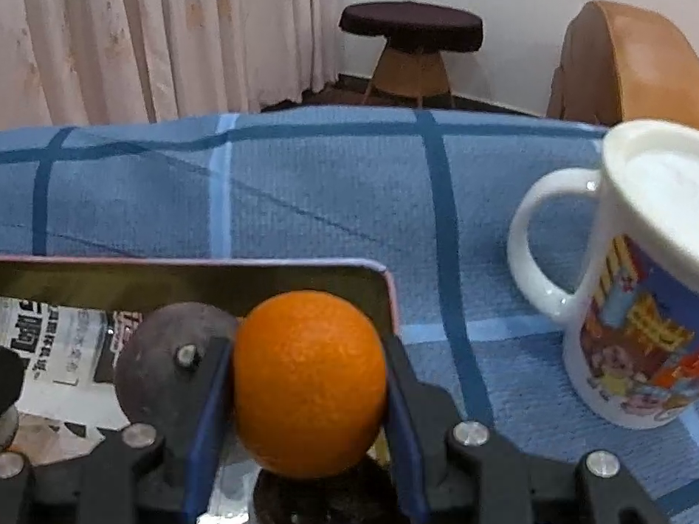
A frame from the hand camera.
Query: Turning the image 90 degrees clockwise, in which half would the mug land, bottom or top?
Result: bottom
Query: Is the mug less or more of a hazard to an arm working on the left side of the view than to one on the right?
Result: less
Query: If this photo were turned upside down, which would then appear higher in it: the orange at [308, 356] or the mug?
Result: the orange
Query: Tearing strips off a print of this image starting at its top, which of the orange at [308, 356] or the mug is torn away first?
Result: the mug
